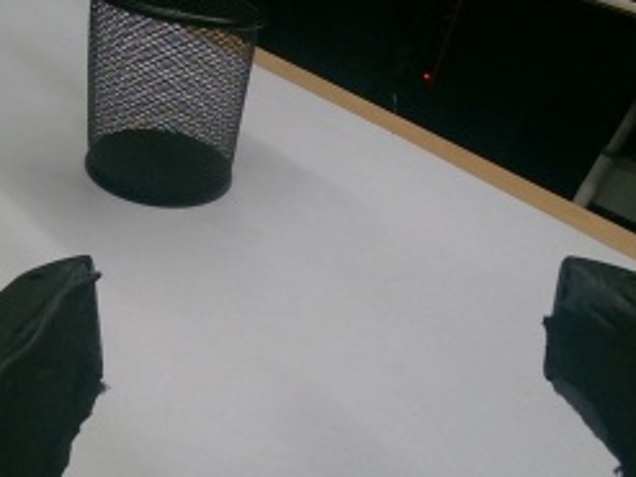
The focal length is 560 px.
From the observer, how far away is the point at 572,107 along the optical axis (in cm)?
157.0

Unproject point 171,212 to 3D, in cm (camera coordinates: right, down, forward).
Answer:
(-7.7, -1.3, 28.7)

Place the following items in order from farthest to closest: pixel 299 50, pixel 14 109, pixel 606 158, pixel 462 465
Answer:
pixel 299 50
pixel 606 158
pixel 14 109
pixel 462 465

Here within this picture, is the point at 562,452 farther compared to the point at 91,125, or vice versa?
the point at 91,125

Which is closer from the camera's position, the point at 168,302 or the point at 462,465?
the point at 462,465

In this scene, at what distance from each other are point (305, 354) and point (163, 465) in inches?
2.95

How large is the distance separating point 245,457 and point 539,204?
1.179 feet

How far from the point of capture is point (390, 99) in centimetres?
182.3

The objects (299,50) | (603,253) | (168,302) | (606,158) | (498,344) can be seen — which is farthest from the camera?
(299,50)

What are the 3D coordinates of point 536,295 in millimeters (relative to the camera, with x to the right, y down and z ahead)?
(117, 31, 310)

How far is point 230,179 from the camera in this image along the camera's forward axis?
318 millimetres

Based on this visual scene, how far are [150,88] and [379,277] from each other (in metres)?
0.144

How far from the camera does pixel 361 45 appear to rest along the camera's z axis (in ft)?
5.329

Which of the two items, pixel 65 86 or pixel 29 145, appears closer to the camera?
pixel 29 145

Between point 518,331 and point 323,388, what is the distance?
0.114 meters

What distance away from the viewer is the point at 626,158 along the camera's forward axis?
151.6 cm

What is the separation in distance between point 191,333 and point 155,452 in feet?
0.181

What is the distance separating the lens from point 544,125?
1.609 meters

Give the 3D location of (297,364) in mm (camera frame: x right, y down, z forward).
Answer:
(-9, 50, 221)

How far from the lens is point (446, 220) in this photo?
35.7 centimetres

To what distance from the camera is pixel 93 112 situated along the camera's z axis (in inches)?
10.87

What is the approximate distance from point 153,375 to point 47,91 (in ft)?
0.860

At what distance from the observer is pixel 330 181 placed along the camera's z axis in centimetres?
36.3
